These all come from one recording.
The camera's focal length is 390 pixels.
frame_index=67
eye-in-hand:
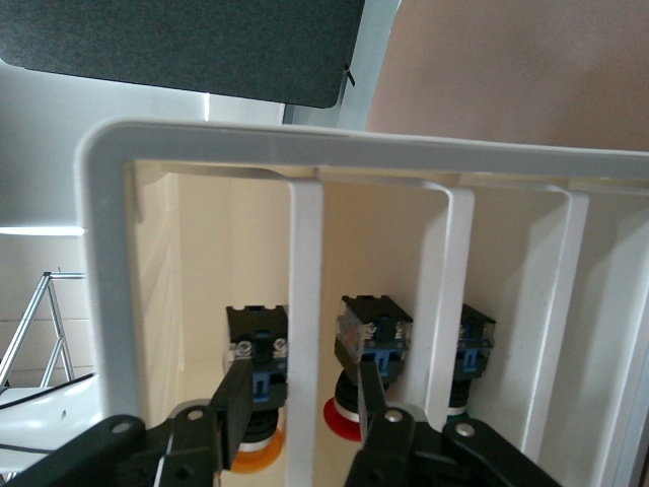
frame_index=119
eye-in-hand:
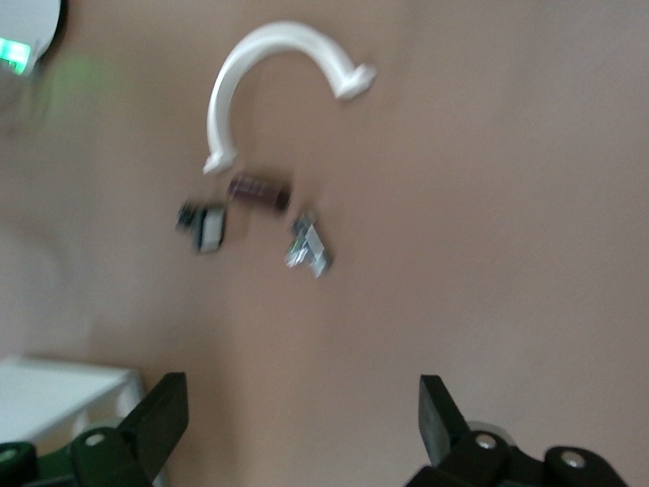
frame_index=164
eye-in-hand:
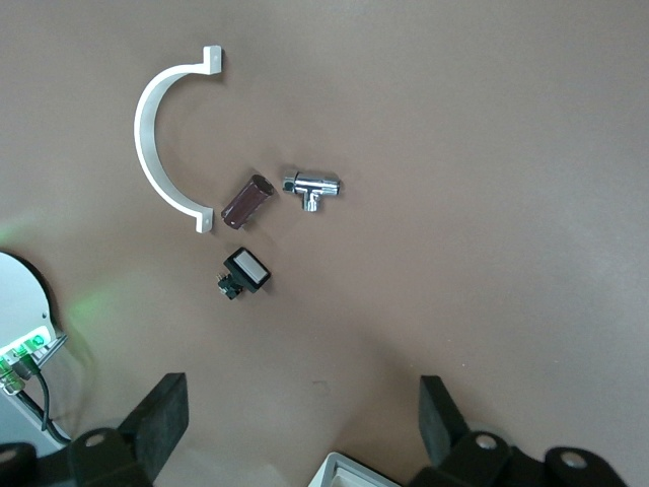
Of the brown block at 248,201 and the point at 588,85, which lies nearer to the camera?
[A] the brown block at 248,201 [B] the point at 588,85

B

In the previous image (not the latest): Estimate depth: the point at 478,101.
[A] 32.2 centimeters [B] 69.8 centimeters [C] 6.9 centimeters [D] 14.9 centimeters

A

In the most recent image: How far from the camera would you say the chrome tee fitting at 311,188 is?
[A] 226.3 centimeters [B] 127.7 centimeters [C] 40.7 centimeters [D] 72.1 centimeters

C

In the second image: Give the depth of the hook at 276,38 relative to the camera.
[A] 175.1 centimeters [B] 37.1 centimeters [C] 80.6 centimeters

B

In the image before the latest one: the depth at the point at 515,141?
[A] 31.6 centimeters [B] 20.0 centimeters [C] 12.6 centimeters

A

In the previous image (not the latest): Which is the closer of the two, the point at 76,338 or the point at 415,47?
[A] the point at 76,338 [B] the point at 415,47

B

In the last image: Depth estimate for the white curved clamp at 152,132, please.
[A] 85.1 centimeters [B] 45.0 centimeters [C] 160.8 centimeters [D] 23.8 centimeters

B

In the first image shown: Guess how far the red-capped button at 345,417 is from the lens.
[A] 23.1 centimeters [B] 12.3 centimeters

A

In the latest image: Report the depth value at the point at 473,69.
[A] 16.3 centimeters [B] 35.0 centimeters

B

